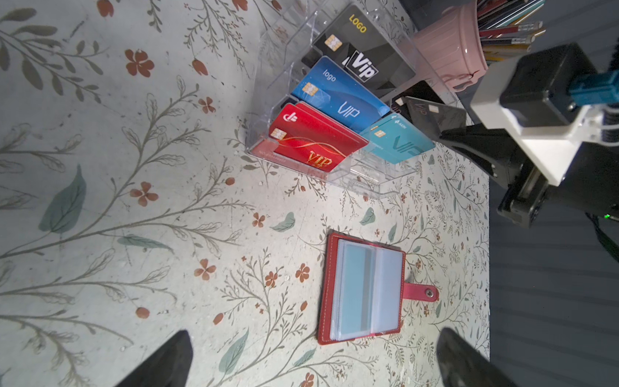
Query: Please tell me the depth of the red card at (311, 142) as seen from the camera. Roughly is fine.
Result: approximately 214 millimeters
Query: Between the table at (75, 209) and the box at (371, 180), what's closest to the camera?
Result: the table
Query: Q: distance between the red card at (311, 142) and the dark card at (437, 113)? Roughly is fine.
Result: approximately 138 millimeters
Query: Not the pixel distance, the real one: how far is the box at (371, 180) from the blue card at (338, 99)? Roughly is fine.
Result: approximately 146 millimeters
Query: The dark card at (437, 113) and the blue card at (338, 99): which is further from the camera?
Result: the dark card
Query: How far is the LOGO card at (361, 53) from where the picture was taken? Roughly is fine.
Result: approximately 193 millimeters
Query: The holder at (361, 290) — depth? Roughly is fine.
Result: approximately 279 millimeters
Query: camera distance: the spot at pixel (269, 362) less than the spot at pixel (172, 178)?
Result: no
